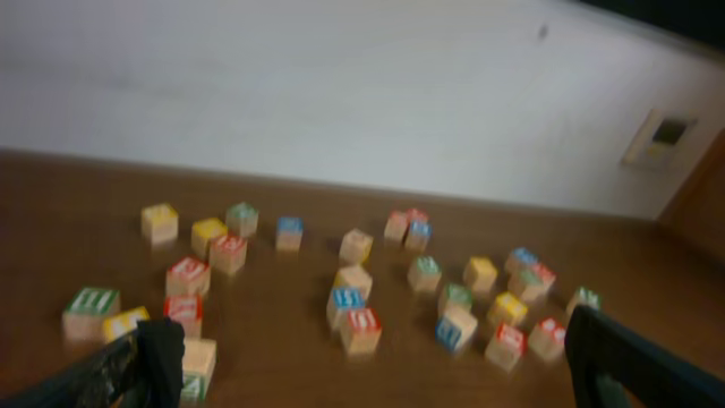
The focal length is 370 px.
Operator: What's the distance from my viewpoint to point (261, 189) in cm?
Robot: about 59.8 centimetres
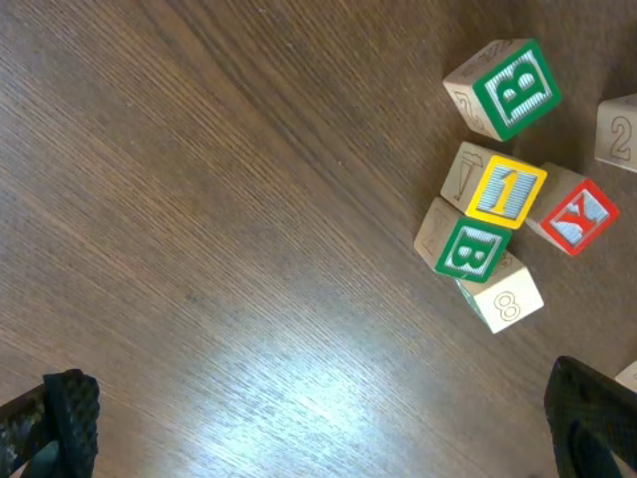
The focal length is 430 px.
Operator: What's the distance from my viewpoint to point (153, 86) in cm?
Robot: about 18.8 centimetres
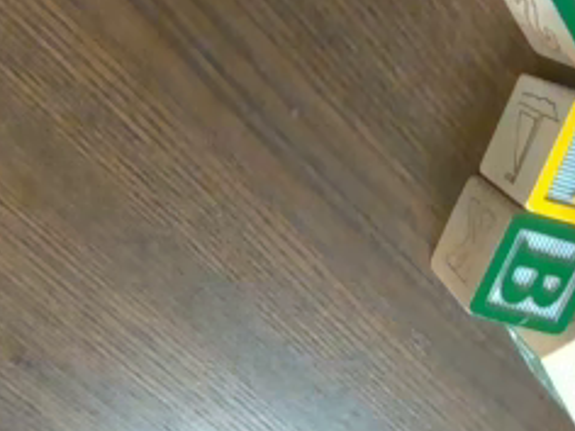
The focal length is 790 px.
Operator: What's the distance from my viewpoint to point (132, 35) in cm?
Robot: about 20.0 centimetres
